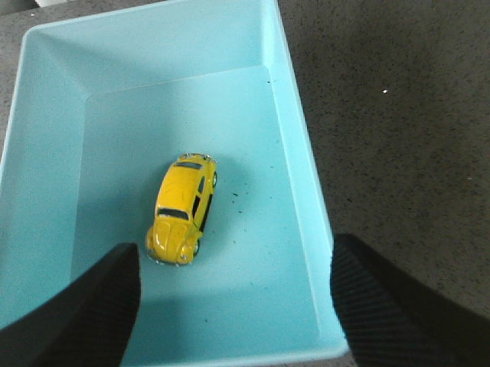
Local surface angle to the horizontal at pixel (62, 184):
89 deg
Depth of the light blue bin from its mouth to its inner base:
103 mm
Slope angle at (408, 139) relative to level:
0 deg
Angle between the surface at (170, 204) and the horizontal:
4 deg
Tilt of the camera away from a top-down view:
24 deg
